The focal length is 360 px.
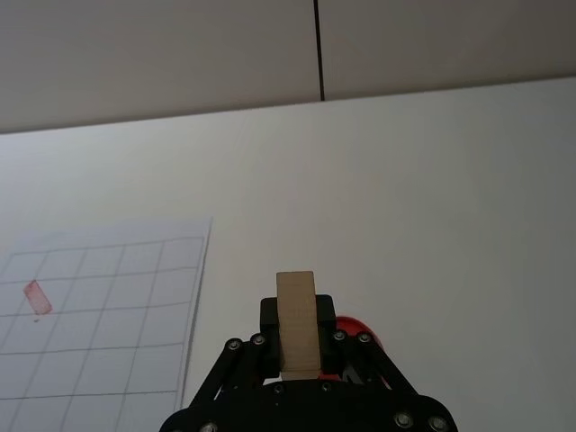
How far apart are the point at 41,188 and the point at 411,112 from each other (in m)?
0.424

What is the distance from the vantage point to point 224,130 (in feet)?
1.367

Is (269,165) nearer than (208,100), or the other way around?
(269,165)

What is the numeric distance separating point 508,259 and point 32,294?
403 mm

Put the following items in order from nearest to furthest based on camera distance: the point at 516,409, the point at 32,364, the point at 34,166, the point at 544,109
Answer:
the point at 516,409 < the point at 32,364 < the point at 544,109 < the point at 34,166

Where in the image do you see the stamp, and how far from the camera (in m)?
(296, 319), 0.161 m

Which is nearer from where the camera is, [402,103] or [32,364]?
[32,364]

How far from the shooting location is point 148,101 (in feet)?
1.447

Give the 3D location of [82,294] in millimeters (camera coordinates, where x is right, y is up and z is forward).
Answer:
(-177, -68, 306)

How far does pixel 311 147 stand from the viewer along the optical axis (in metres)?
0.382

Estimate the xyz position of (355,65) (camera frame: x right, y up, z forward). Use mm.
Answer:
(79, 170, 397)

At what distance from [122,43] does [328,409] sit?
0.419 metres

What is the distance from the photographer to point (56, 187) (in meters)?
0.394

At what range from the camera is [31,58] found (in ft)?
1.317

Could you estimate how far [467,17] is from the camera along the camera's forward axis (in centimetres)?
35.1

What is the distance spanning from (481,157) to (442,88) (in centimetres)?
11.6

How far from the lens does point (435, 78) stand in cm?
40.6

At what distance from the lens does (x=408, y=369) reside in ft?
0.781
